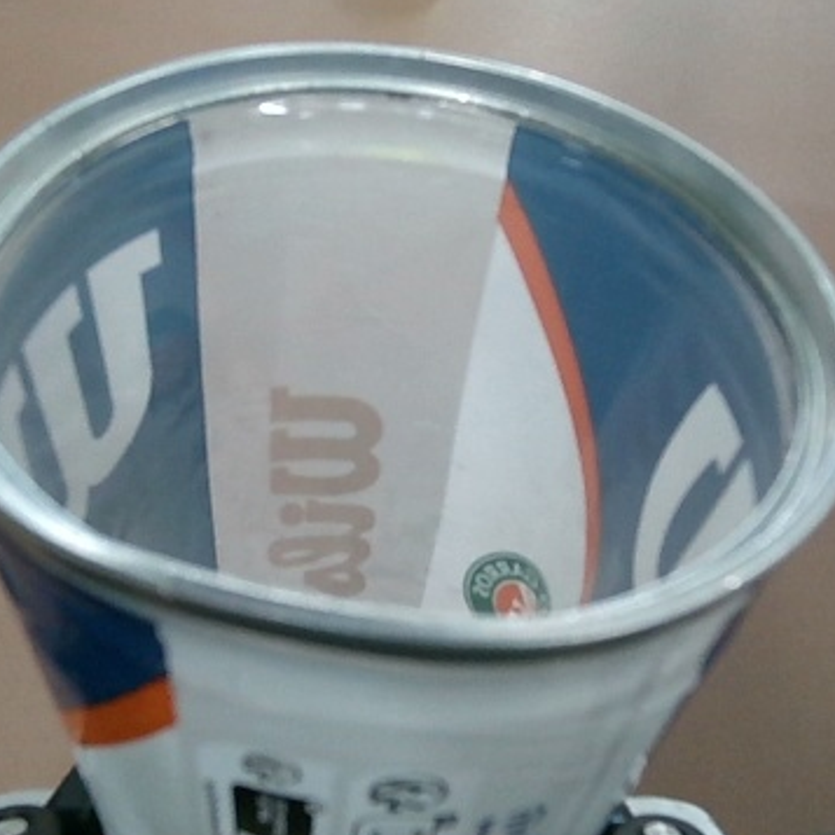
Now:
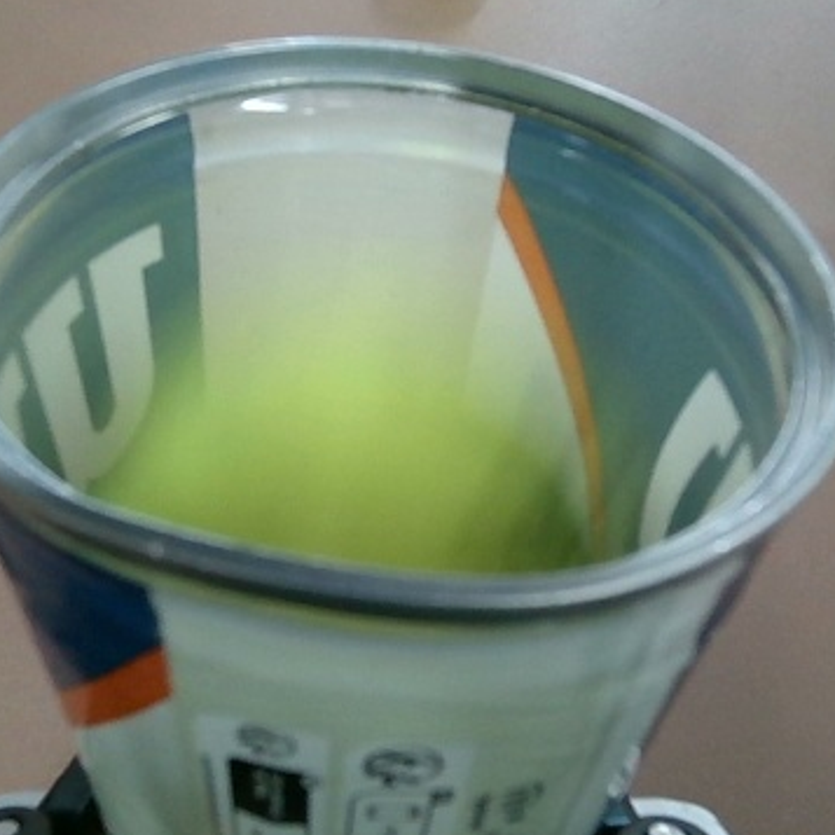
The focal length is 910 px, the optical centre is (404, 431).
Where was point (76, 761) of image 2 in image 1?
[76, 773]
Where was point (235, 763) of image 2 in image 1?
[238, 789]
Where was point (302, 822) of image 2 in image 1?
out of view
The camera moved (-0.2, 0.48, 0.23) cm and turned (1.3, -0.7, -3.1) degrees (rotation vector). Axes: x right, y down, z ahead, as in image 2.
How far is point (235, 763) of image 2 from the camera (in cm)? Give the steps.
In image 1: (238, 789)
Lens distortion: small
Corrected for the turn = (238, 789) rotated by (-1.3, 0.7, 3.1) degrees = (228, 803)
Shift in y = 803 - 763 = 40 px
Pixels from centre = 803 - 431 = 372 px
Depth = (focal length * move down - pixels from centre * move ahead) / shift = (910 * 0.48 - 372 * 0.23) / 40 = (436.8 - 85.56) / 40 = 351.24 / 40 = 8.8 cm
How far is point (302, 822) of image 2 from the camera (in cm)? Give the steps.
In image 1: out of view, so can't triangulate
Depth: about 8.3 cm
